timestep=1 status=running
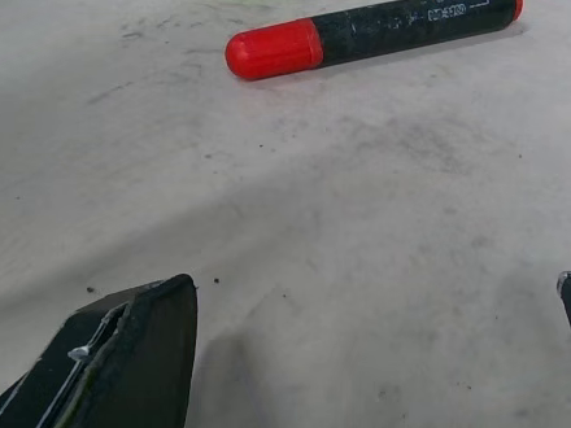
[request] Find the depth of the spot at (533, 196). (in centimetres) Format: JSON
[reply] {"value_cm": 13.2}
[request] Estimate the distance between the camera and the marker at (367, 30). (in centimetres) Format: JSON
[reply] {"value_cm": 18.6}
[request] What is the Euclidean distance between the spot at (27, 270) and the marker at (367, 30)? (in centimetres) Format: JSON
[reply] {"value_cm": 13.7}
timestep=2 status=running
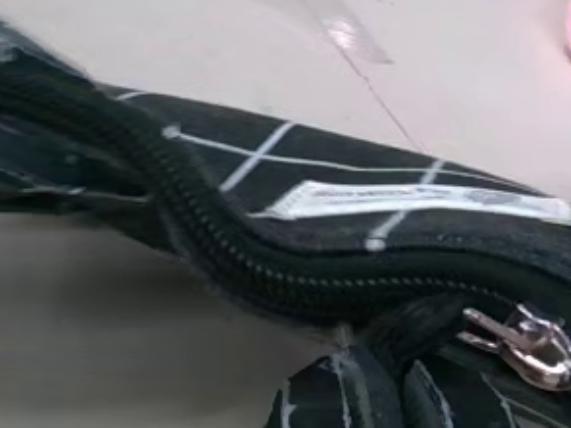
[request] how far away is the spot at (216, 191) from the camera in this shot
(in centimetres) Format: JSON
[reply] {"value_cm": 9.5}
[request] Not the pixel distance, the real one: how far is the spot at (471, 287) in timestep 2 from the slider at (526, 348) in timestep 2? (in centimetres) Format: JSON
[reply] {"value_cm": 1.0}
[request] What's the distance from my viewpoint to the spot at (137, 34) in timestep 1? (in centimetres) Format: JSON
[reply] {"value_cm": 21.4}
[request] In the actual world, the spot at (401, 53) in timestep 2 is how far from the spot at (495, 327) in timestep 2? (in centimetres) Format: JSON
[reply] {"value_cm": 24.9}
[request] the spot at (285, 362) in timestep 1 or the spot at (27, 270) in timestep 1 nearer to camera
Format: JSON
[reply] {"value": "spot at (285, 362) in timestep 1"}
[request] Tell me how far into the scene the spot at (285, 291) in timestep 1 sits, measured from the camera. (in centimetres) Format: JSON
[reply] {"value_cm": 11.5}
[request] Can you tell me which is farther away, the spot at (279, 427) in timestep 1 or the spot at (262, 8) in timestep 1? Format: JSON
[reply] {"value": "spot at (262, 8) in timestep 1"}
